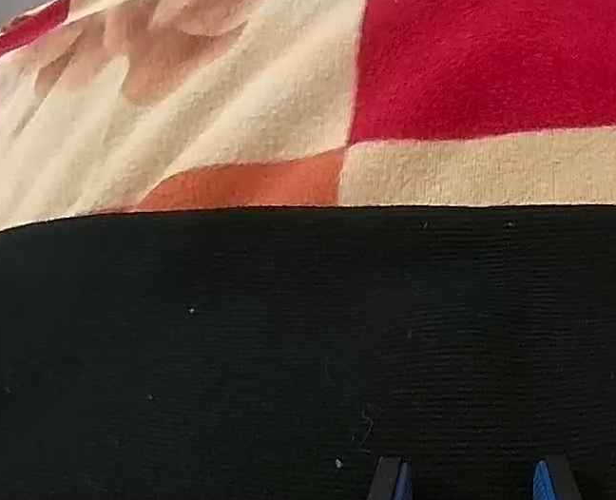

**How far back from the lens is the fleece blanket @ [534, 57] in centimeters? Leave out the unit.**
18.4

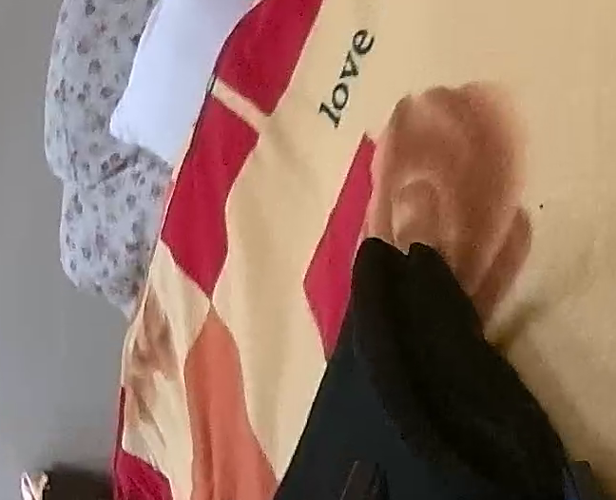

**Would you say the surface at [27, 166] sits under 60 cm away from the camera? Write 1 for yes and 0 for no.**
0

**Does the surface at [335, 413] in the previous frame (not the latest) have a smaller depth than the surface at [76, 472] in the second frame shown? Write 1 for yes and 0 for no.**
1

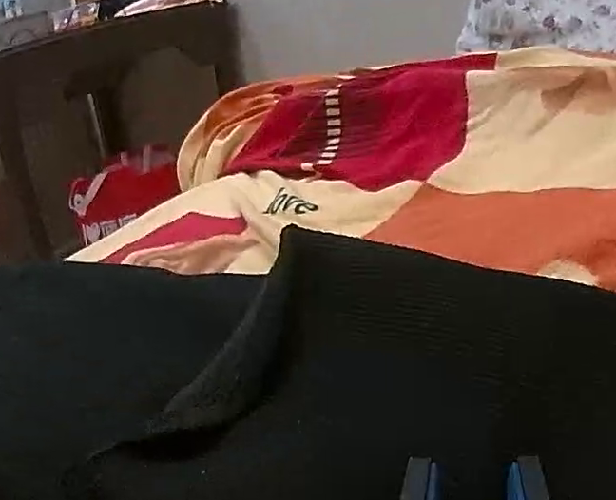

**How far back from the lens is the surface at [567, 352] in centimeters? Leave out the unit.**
12.8

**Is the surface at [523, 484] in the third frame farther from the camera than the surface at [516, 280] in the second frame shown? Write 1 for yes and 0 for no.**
0

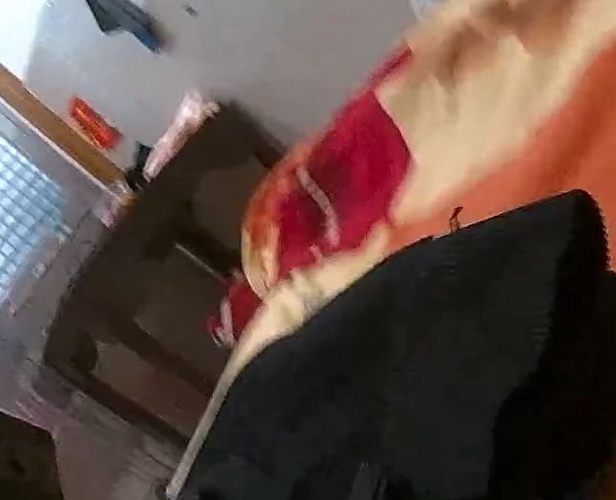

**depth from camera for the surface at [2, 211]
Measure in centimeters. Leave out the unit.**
230.5

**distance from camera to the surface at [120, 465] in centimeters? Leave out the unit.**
219.0

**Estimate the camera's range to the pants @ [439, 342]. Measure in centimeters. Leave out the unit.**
11.8

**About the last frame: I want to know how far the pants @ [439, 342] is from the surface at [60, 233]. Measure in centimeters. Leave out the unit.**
255.5

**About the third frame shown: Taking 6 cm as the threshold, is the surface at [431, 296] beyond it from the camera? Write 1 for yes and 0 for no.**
1

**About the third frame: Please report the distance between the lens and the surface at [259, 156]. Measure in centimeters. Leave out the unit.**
54.4

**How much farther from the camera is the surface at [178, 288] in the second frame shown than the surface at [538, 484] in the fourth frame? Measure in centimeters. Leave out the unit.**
36.6

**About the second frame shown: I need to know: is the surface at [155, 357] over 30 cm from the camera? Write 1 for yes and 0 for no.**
1

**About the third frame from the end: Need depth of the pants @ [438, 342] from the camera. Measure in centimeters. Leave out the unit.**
15.2

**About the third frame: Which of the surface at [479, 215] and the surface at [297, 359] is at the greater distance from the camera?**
surface at [479, 215]

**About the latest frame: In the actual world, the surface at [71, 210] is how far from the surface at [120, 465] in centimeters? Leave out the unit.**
108.8

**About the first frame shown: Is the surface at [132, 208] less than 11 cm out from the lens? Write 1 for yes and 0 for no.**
0

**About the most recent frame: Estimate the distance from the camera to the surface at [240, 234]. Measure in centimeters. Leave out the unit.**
246.2

